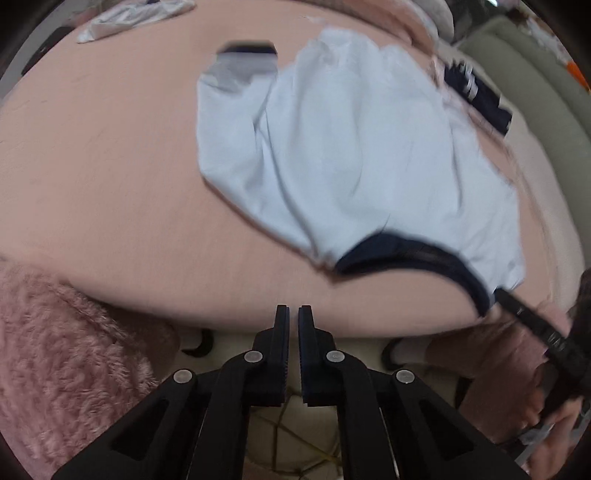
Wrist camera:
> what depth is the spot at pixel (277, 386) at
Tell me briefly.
Around 63mm.
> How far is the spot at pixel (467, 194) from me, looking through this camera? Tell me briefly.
Somewhere near 168mm.
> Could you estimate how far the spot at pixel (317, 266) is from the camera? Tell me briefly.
It's about 136mm away.
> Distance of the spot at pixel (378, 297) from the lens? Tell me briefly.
It's about 140mm away.
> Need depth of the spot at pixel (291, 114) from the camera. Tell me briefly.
Approximately 135mm.
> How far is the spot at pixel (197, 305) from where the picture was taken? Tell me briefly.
Roughly 115mm.
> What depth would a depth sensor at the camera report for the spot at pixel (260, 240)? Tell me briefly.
It's 133mm away.
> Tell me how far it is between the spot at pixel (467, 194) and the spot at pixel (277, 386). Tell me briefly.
It comes to 226mm.
